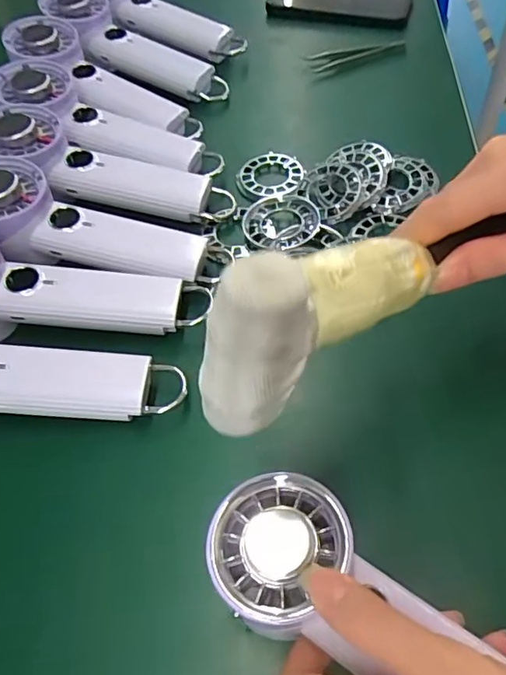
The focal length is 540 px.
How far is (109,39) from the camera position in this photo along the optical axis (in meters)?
0.54

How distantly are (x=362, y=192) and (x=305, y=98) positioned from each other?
0.620 ft

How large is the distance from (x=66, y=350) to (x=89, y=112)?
238 mm

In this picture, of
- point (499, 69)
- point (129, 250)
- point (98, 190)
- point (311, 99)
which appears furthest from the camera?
point (499, 69)

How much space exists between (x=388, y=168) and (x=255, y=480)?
300 mm

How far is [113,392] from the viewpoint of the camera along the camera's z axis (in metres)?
0.32

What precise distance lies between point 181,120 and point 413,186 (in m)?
0.22

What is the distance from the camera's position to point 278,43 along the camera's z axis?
601mm

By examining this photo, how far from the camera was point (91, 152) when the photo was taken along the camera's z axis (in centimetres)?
43.8

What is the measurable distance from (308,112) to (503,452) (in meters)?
0.40

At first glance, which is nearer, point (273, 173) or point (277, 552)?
point (277, 552)

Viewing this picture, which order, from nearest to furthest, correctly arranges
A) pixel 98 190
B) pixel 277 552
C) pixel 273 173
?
pixel 277 552
pixel 98 190
pixel 273 173

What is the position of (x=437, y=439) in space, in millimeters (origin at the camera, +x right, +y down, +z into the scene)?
(111, 61, 312)

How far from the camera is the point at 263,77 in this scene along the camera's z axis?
560mm

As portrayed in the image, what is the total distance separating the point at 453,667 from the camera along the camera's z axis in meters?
0.17

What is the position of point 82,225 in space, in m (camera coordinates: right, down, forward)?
(-0.119, -0.078, 0.388)

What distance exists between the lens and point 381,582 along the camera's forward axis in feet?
0.78

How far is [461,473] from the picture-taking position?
303mm

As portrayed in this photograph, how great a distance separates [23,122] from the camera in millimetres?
419

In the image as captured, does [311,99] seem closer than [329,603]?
No

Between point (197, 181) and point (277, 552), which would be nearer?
point (277, 552)

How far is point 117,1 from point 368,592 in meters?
0.60

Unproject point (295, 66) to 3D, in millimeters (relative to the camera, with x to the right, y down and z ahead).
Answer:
(46, -284, 566)
